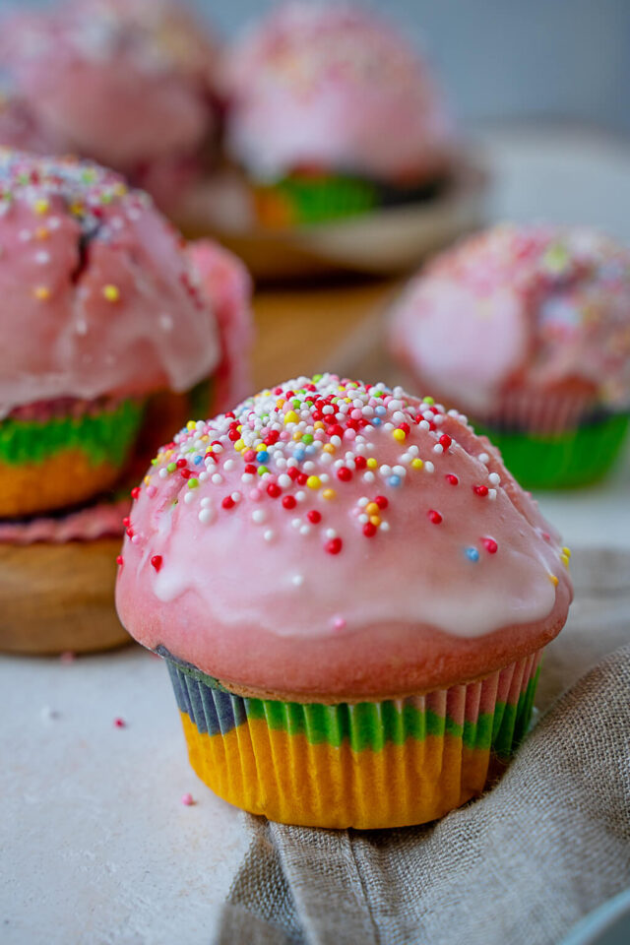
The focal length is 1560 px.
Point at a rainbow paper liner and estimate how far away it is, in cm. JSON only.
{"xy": [355, 749], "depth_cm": 25.7}
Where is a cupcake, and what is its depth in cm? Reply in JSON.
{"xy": [345, 602], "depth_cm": 24.4}
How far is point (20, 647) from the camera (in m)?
0.322
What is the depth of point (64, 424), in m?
0.319
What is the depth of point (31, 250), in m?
0.312
